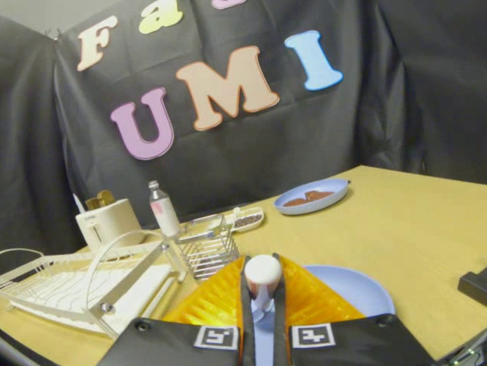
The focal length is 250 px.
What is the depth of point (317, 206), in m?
0.542
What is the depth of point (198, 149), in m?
0.985
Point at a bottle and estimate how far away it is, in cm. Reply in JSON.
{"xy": [162, 209], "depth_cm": 64.9}
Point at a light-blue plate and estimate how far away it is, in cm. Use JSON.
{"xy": [290, 210], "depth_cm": 56.5}
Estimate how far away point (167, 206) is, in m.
0.657
